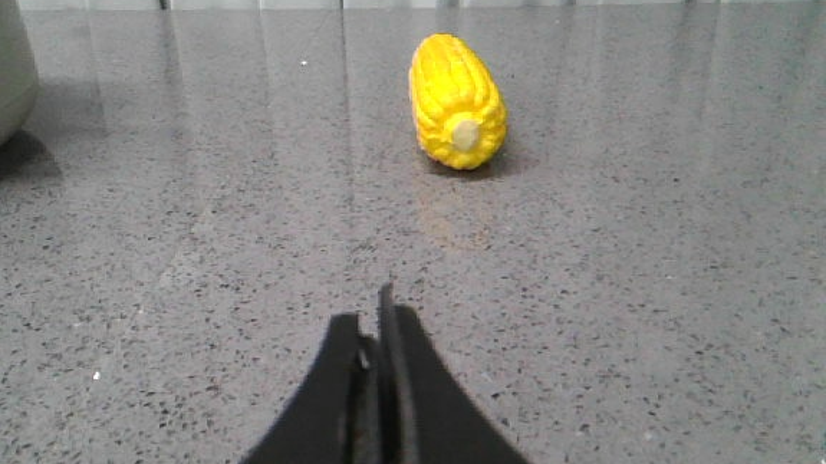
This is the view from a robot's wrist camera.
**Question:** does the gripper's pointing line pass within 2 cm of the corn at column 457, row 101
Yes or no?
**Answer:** No

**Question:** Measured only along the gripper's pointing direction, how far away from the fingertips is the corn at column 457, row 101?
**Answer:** 249 mm or so.

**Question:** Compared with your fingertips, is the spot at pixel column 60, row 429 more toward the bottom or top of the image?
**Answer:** The spot at pixel column 60, row 429 is closer to the bottom edge than the fingertips.

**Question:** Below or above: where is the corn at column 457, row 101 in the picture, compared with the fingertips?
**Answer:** The corn at column 457, row 101 appears above the fingertips in the picture.

